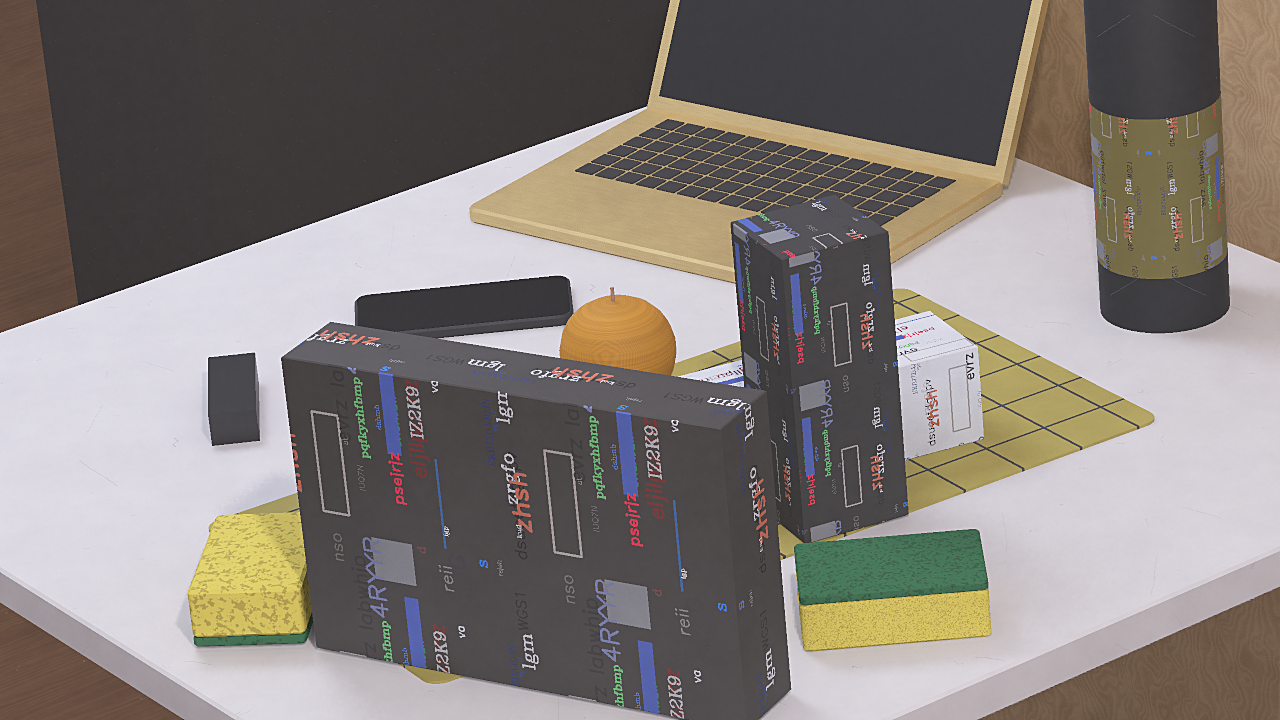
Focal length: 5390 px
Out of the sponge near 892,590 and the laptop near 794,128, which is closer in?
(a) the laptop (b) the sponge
(b)

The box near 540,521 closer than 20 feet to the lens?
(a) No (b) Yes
(b)

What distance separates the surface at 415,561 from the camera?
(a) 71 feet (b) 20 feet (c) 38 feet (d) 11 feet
(d)

